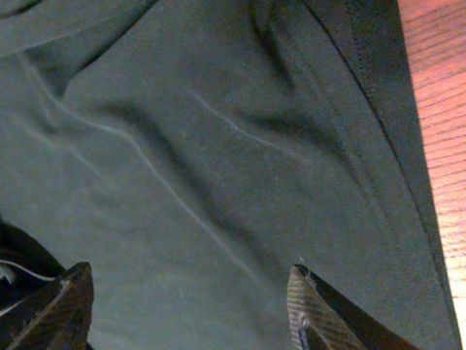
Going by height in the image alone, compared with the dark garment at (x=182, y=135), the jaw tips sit lower.
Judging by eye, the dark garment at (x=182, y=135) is 201 mm from the camera.
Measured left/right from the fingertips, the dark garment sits 7 mm left.
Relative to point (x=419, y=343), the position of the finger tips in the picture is higher.
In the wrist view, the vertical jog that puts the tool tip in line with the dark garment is 10 mm up.
